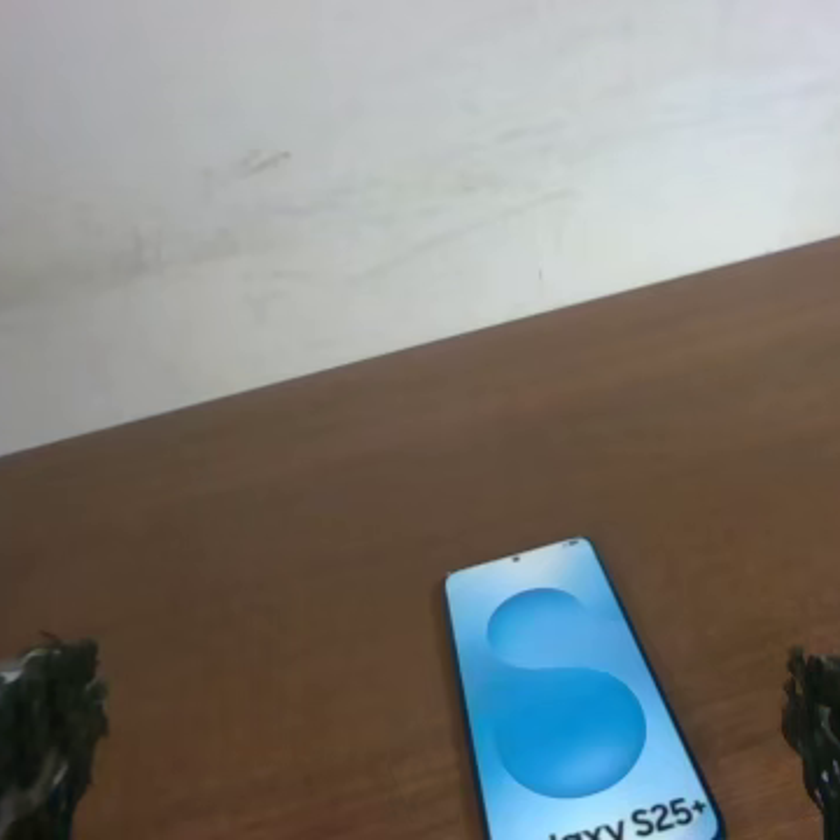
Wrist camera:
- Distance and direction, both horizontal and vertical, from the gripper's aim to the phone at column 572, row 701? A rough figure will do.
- right by 2 inches / down by 6 inches
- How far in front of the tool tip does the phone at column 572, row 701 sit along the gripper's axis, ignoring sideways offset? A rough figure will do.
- approx. 6 inches
